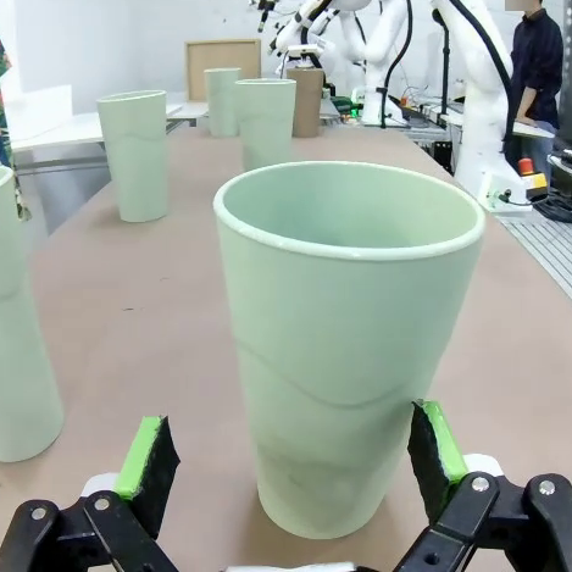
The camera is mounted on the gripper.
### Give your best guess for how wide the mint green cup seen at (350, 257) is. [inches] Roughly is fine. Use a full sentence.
A grasp on the mint green cup seen at (350, 257) requires a jaw opening of about 3 inches.

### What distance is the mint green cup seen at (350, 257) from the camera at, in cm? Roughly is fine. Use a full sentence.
The camera sees the mint green cup seen at (350, 257) at a depth of 11 centimetres.

